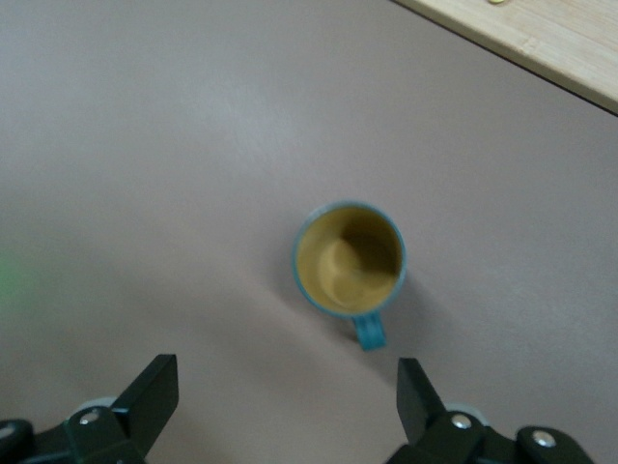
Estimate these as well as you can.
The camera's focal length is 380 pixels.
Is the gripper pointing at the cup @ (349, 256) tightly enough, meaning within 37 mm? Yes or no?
no
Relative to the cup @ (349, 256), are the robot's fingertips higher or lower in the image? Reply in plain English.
In the image, the robot's fingertips appear lower than the cup @ (349, 256).
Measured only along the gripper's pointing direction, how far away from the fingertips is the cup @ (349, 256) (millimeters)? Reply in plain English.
The approach depth from the fingertips to the cup @ (349, 256) is about 197 mm.
